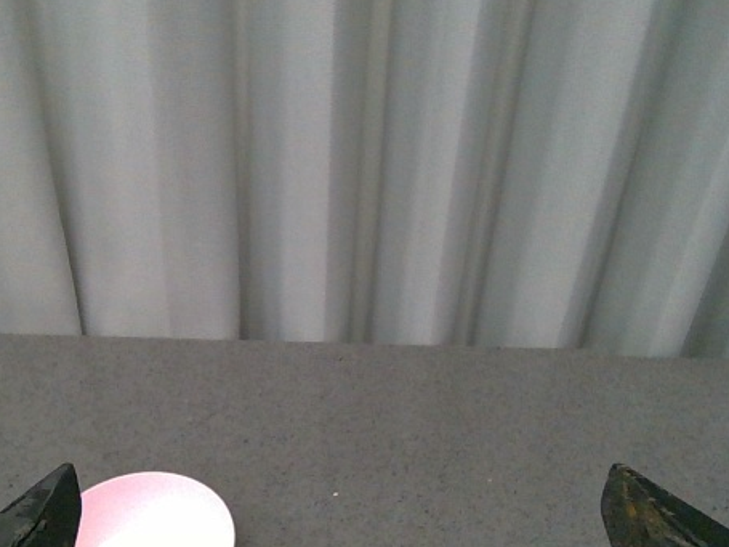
Euclidean distance to the bowl at (156, 536) from fingertips - 0.397 m.
